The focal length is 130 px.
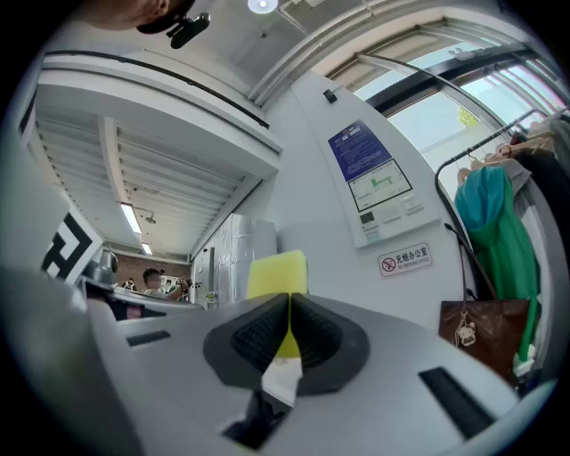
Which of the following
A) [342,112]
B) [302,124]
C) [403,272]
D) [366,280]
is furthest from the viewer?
[302,124]

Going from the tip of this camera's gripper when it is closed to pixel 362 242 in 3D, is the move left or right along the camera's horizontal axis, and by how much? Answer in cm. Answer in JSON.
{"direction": "right", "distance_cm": 38.4}

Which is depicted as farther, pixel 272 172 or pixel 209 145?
pixel 272 172

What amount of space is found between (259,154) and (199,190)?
1325 millimetres

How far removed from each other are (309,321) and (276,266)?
6.4 cm

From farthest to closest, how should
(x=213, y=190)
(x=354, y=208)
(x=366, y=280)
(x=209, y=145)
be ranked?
(x=213, y=190)
(x=209, y=145)
(x=354, y=208)
(x=366, y=280)

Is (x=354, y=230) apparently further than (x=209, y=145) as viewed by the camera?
No

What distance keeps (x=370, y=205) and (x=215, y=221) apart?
291.8 centimetres

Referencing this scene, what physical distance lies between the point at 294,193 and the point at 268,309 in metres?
1.166

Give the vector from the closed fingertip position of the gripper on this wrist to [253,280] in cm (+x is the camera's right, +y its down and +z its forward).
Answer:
(-3.2, 0.6, 3.3)

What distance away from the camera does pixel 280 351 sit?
0.101 metres

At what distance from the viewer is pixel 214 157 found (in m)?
1.498

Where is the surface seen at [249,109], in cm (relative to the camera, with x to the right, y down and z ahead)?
(-87.7, -267.1, 239.2)

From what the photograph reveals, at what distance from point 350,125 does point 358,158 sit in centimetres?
36.9

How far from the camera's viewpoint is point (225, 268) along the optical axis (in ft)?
2.595

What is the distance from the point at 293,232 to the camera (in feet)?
3.537

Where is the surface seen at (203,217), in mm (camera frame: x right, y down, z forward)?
(-1911, -216, 2718)

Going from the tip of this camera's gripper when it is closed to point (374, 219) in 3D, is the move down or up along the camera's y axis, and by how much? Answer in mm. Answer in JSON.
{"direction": "up", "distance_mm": 93}

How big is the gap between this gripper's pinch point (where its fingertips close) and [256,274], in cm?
4.5

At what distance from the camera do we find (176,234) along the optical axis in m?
3.195

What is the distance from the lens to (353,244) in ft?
2.350

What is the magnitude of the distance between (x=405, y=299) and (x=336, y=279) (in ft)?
1.245

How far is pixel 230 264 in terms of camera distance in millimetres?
741

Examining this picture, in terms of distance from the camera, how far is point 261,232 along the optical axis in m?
0.995

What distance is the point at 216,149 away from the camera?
3.672 ft

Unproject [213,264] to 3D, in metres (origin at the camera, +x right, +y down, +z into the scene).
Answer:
(-0.660, 0.321, 1.065)

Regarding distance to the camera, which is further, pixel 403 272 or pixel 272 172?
pixel 272 172
